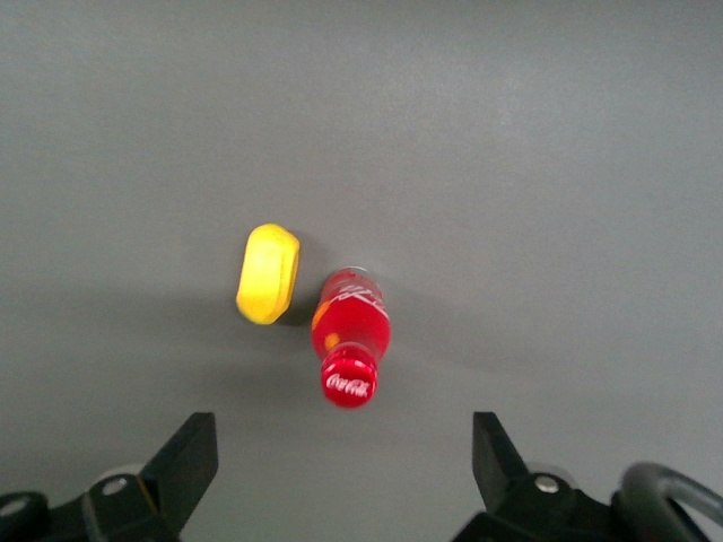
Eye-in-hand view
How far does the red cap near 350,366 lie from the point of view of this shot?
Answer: Looks like 186 millimeters.
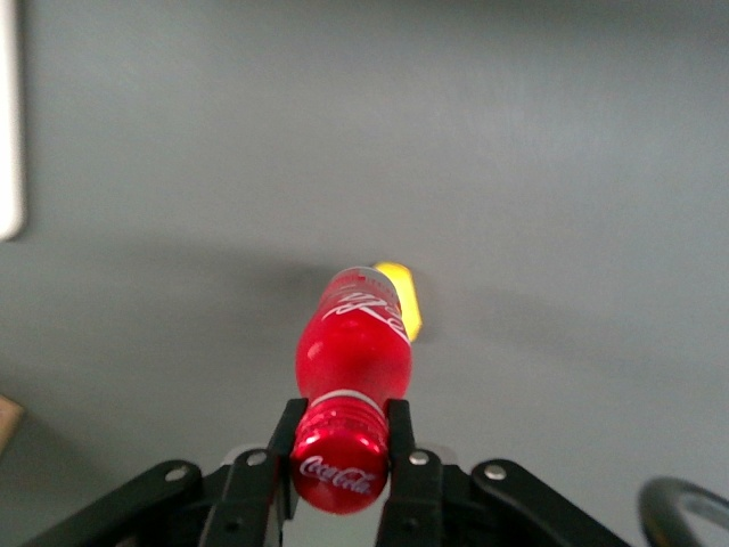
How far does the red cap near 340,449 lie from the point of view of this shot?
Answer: Looks like 111 millimeters.
